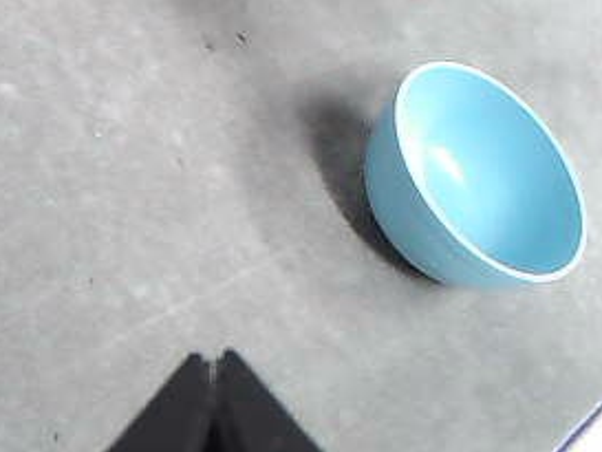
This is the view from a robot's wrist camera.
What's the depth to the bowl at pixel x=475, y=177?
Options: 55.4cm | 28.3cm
55.4cm
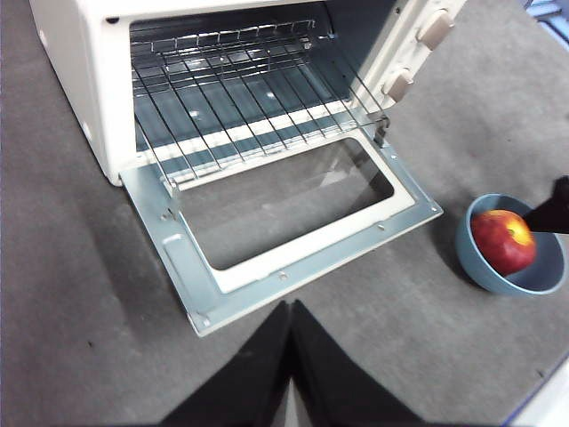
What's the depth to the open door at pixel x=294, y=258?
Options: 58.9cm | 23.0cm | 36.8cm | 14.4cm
36.8cm
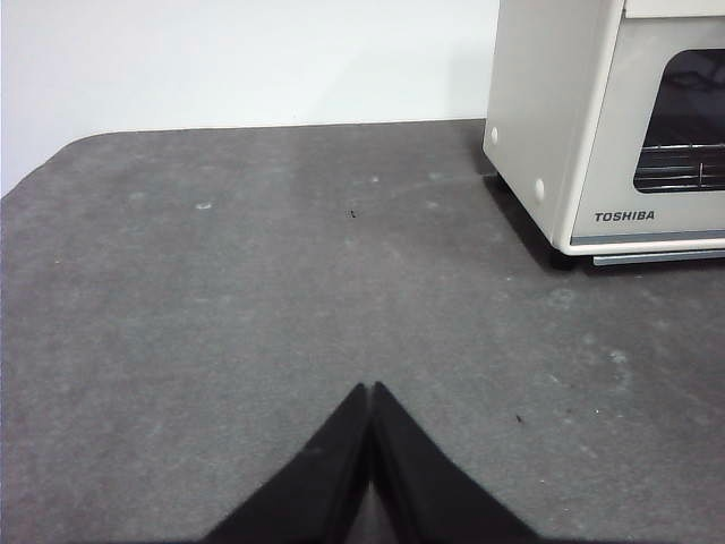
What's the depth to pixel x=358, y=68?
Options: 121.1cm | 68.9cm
68.9cm
